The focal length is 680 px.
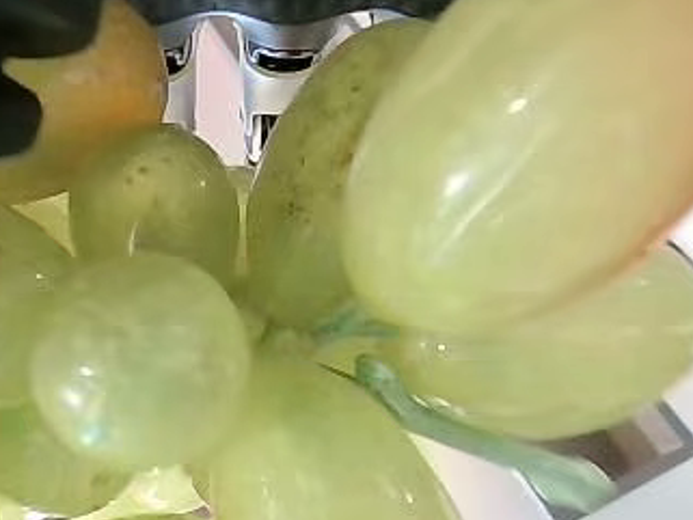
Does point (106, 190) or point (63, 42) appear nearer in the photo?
point (63, 42)

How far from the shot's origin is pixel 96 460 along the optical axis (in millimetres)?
64

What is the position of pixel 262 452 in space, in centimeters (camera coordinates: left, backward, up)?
(0.9, -6.9, -2.0)

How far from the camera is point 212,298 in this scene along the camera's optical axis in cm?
6.9

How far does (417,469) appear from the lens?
0.078 meters

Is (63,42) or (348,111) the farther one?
(348,111)

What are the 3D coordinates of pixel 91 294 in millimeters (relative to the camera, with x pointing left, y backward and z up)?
(25, -64, -3)

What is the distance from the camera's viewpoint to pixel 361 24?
0.093 meters

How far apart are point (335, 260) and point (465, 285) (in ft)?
0.051

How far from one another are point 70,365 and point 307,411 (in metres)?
0.026

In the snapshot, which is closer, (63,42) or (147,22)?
(63,42)

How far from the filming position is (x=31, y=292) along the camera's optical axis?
6.9cm

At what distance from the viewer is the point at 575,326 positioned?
8.3cm

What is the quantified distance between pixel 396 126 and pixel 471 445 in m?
0.046

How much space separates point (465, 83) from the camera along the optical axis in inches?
2.58

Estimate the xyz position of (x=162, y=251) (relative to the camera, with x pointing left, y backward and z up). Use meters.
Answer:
(0.020, -0.075, 0.001)

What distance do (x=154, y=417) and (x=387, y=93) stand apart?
39 millimetres

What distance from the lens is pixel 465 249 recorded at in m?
0.065

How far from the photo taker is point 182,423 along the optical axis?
63 millimetres

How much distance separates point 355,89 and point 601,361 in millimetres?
42

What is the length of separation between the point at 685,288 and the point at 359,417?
0.148ft
